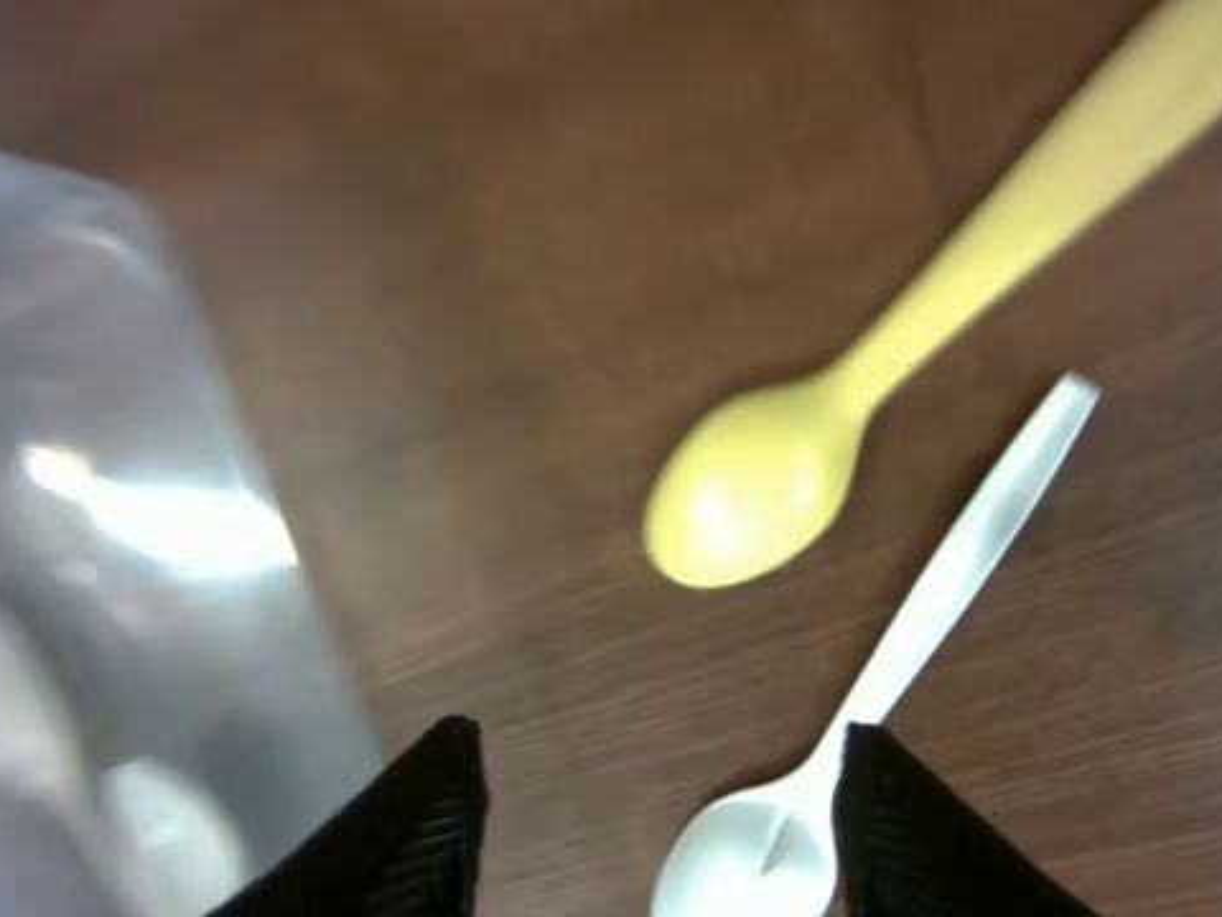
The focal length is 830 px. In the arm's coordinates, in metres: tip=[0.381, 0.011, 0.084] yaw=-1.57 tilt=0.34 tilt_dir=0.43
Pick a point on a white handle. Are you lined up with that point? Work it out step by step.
White handle: pixel (986, 526)
Spot straight below the gripper: (716, 573)
Gap right in the image ≈ 0.056 m
Gap up in the image ≈ 0.011 m
Image right, in the arm's axes = (cos(yaw), sin(yaw)) = (cos(-1.57), sin(-1.57)) = (0.001, -1.000)
Image up, in the arm's axes = (-sin(yaw), cos(yaw)) = (1.000, 0.001)
Move = gap right * image right + gap up * image up = 0.056 * (0.001, -1.000) + 0.011 * (1.000, 0.001) = (0.011, -0.056) m
Goal = tip + move = (0.381, 0.011) + (0.011, -0.056) = (0.392, -0.045) m
Distance to move = sqrt(0.011^2 + (-0.056)^2) = 0.057 m
Lined up (within 0.02 m)? 0.057 >= 0.02, so no
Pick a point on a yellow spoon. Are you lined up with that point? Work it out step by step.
Yellow spoon: pixel (749, 495)
Spot straight below the gripper: (716, 573)
Gap right in the image ≈ 0.007 m
Gap up in the image ≈ 0.018 m
Image right, in the arm's axes = (cos(yaw), sin(yaw)) = (cos(-1.57), sin(-1.57)) = (0.001, -1.000)
Image up, in the arm's axes = (-sin(yaw), cos(yaw)) = (1.000, 0.001)
Move = gap right * image right + gap up * image up = 0.007 * (0.001, -1.000) + 0.018 * (1.000, 0.001) = (0.018, -0.007) m
Goal = tip + move = (0.381, 0.011) + (0.018, -0.007) = (0.399, 0.004) m
Distance to move = sqrt(0.018^2 + (-0.007)^2) = 0.019 m
Lined up (within 0.02 m)? 0.019 < 0.02, so yes
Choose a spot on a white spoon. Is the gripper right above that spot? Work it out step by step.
White spoon: pixel (749, 864)
Spot straight below the gripper: (716, 573)
Gap right in the image ≈ 0.008 m
Gap up in the image ≈ -0.073 m
Image right, in the arm's axes = (cos(yaw), sin(yaw)) = (cos(-1.57), sin(-1.57)) = (0.001, -1.000)
Image up, in the arm's axes = (-sin(yaw), cos(yaw)) = (1.000, 0.001)
Move = gap right * image right + gap up * image up = 0.008 * (0.001, -1.000) + (-0.073) * (1.000, 0.001) = (-0.073, -0.008) m
Goal = tip + move = (0.381, 0.011) + (-0.073, -0.008) = (0.308, 0.003) m
Distance to move = sqrt((-0.073)^2 + (-0.008)^2) = 0.073 m
Lined up (within 0.02 m)? 0.073 >= 0.02, so no
